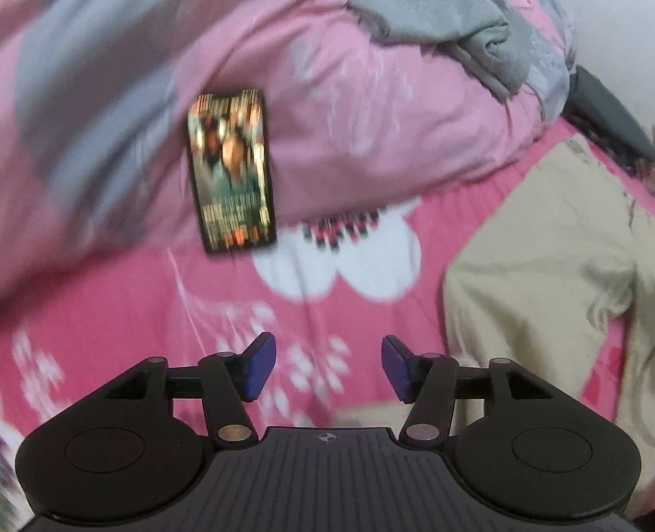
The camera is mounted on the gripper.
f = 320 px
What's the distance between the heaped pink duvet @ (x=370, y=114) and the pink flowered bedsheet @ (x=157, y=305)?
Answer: About 28.4 centimeters
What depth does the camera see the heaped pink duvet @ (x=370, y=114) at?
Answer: About 26.2 centimeters
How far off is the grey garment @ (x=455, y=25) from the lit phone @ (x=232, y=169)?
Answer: About 30.9 centimeters
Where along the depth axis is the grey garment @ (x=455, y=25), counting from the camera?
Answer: About 27.2 centimeters
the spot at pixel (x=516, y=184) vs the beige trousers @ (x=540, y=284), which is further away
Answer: The spot at pixel (x=516, y=184)
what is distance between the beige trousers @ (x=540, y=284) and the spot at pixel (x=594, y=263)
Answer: About 11.9 centimeters
